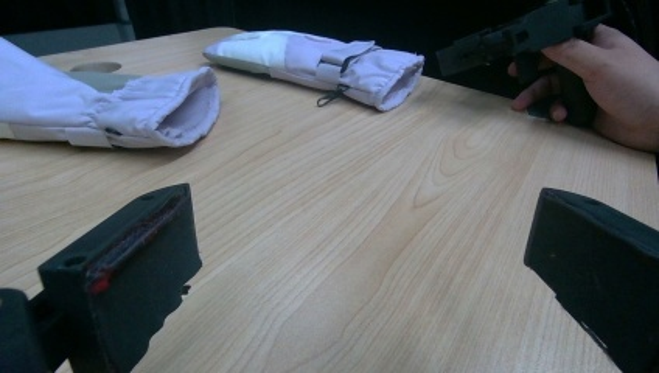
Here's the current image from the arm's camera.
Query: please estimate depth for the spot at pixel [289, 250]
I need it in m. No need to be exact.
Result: 0.17 meters or so.
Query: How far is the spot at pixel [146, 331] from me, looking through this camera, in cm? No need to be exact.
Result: 7 centimeters.
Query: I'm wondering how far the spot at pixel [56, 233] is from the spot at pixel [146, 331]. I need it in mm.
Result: Best guess: 147 millimeters.
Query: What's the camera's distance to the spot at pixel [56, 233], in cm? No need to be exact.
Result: The depth is 17 centimeters.
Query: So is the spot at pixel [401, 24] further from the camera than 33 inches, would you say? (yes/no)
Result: No
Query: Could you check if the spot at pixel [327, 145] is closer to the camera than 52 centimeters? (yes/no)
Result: Yes
